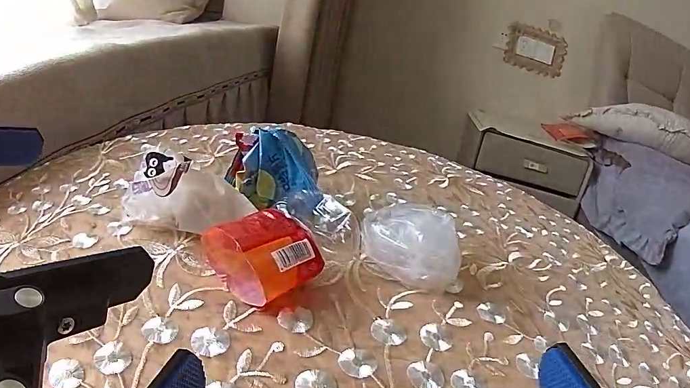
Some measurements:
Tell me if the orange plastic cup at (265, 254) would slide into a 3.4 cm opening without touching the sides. No
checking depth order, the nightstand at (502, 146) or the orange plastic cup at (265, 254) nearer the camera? The closer one is the orange plastic cup.
